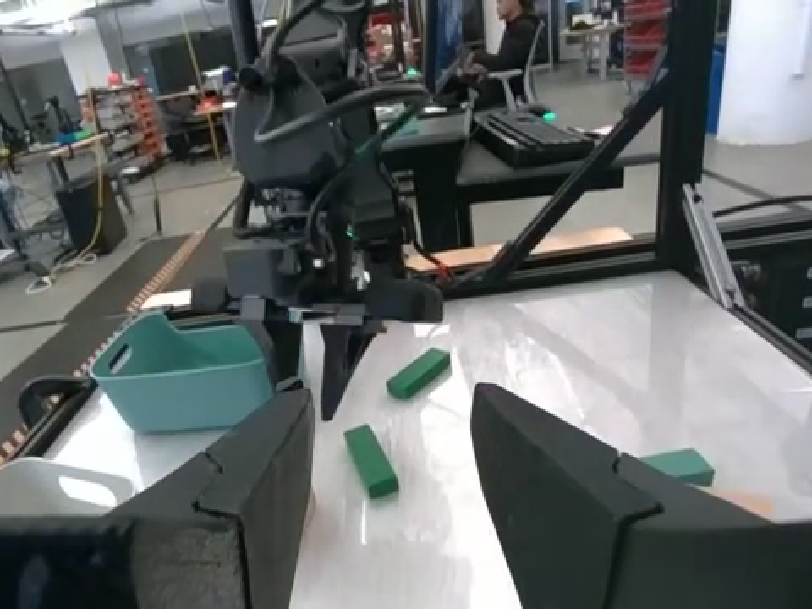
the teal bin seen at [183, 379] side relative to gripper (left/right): left
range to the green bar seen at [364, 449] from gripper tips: 36.6 cm
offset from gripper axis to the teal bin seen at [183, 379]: left by 15.9 cm / down by 17.6 cm
